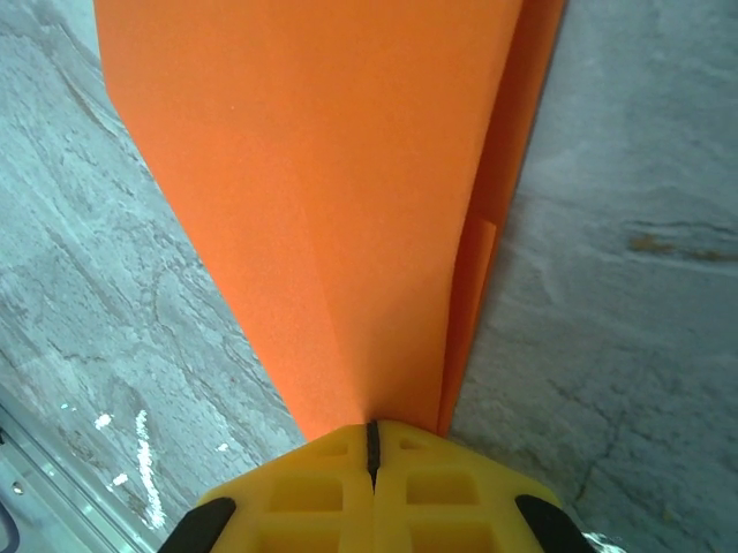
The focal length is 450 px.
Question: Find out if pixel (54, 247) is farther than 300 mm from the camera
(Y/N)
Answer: N

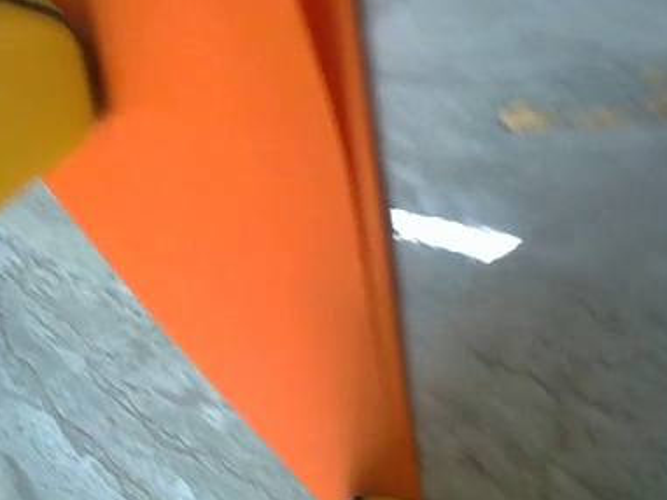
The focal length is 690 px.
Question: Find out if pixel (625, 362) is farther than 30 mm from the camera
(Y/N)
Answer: Y

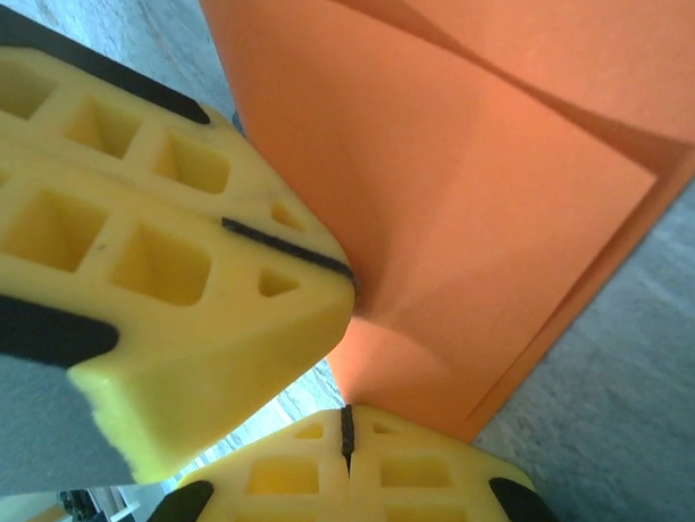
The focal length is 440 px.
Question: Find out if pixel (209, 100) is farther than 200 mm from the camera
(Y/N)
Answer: N

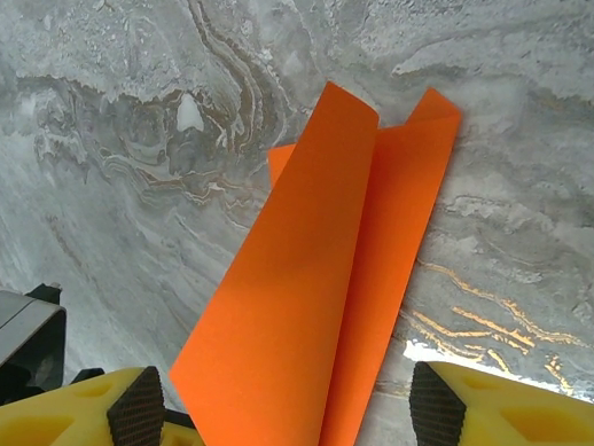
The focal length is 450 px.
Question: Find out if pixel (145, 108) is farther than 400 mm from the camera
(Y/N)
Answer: N

